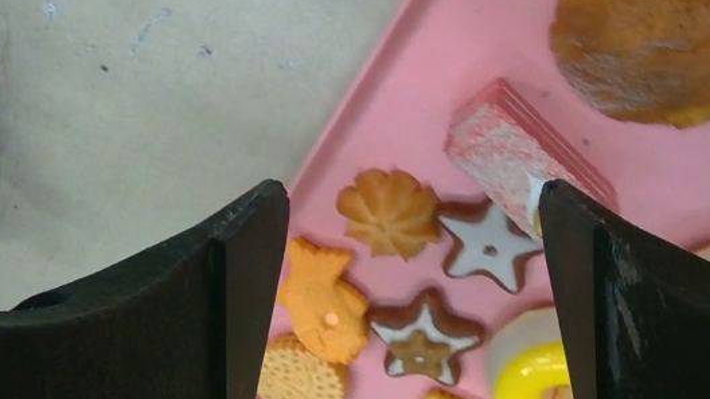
To be horizontally centred in the photo, the brown cake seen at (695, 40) would need to move left.
The way the brown cake must go, vertically in the frame, to land at the orange fish is down.
Sideways direction for the orange fish to reach alignment with the gripper, in image terms: right.
